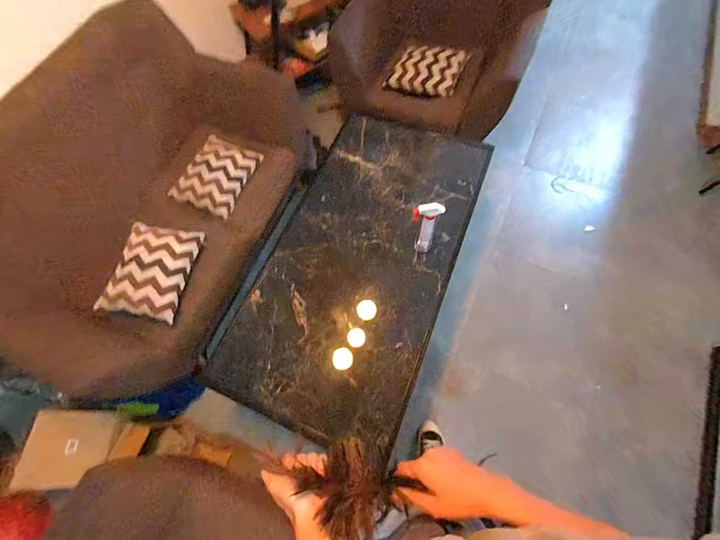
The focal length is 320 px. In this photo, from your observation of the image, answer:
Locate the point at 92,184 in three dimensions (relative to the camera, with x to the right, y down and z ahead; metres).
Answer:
(-0.991, -0.317, 1.196)

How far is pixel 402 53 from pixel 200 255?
138.5 cm

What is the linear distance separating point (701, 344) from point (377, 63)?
1.957m

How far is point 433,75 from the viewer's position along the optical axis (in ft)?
5.109

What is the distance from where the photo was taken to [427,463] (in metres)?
0.464

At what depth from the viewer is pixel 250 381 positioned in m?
1.003

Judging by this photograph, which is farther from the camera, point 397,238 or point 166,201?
point 166,201

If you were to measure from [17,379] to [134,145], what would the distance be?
0.975m

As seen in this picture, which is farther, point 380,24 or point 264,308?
point 380,24

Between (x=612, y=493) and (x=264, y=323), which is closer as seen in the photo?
(x=264, y=323)

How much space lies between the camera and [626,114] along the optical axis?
2.009 metres

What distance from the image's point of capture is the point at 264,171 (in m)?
1.476

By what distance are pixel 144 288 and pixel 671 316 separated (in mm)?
2072

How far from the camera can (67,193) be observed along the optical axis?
45.00 inches

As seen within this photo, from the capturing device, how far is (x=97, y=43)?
1.143 metres

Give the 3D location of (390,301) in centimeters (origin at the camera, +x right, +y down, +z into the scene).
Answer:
(10.3, 10.6, 108.2)

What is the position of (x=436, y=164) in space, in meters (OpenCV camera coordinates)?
(0.299, -0.415, 1.271)

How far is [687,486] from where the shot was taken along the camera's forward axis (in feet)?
4.299

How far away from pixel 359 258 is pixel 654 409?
5.105 feet

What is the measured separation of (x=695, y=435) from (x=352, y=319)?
5.065 ft

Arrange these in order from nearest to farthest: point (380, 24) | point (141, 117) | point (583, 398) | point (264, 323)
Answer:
point (264, 323)
point (141, 117)
point (583, 398)
point (380, 24)

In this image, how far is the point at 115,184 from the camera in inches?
48.90

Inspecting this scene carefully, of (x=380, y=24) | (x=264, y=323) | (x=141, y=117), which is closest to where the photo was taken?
(x=264, y=323)
